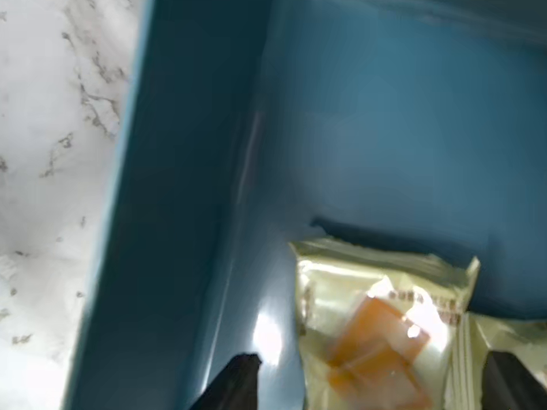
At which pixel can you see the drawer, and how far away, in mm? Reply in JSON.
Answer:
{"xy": [176, 152], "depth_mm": 94}

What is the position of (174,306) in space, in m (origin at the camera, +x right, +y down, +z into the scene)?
(-0.024, 0.024, 0.114)

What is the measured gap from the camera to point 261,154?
13.0 centimetres

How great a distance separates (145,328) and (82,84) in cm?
8.4

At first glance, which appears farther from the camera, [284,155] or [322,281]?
[284,155]

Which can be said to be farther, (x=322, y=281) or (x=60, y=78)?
(x=60, y=78)

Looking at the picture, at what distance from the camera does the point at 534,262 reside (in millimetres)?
110

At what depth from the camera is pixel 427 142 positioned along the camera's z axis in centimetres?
11.7

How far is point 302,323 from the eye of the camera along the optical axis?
0.352ft

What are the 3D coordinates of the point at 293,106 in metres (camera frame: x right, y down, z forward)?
(0.007, -0.030, 0.127)

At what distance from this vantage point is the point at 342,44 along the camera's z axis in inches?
4.83

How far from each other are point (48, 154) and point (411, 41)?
12.6cm

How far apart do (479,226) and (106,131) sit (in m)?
0.126

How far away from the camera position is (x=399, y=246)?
12.0cm

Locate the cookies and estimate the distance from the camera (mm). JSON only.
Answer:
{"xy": [374, 342], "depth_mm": 100}

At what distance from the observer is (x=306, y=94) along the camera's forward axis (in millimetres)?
126

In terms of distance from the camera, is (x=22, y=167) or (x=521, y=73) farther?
(x=22, y=167)

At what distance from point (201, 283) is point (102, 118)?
0.062 m

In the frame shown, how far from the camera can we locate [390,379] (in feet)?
0.324
